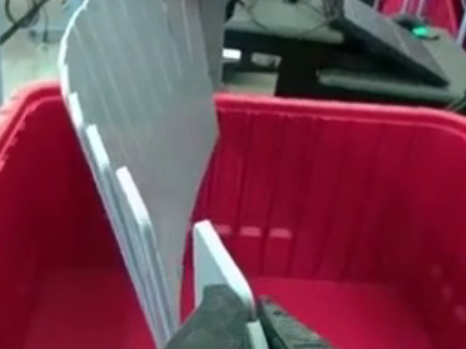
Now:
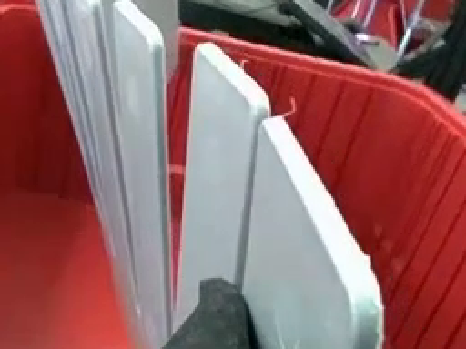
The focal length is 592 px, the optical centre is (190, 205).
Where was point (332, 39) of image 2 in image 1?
[387, 48]
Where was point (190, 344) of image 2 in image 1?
on the gripper
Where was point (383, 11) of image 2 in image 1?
out of view
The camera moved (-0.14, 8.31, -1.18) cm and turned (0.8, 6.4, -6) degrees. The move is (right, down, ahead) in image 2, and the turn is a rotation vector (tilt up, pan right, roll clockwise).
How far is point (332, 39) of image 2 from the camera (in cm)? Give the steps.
Match in image 1: (387, 48)
Lens distortion: small
Without the rotation = (387, 48) rotated by (-0.8, -6.4, 6) degrees = (330, 79)
Parallax in y = 79 - 39 = 40 px
Pixels from centre = 79 - 205 = -126 px
Depth = (focal length × move down - pixels from centre × move ahead) / parallax = (592 × 8.31 - (-126) × (-1.18)) / 40 = (4919.52 - 148.68) / 40 = 4770.84 / 40 = 119.3 cm
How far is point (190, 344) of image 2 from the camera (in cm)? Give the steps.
Match in image 1: it moves with the camera, so can't triangulate
Estimated depth ≈ 7.9 cm
